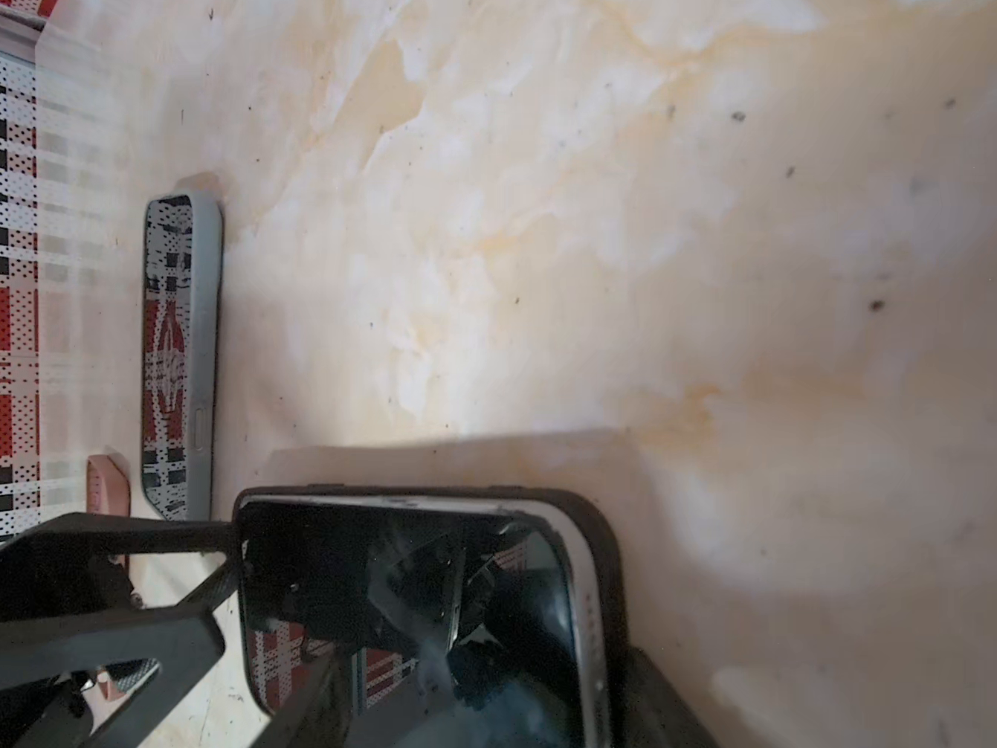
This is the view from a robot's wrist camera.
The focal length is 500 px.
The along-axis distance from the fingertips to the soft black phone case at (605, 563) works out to 0.01 m.
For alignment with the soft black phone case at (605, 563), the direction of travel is right.
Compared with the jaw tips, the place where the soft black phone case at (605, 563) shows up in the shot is higher.
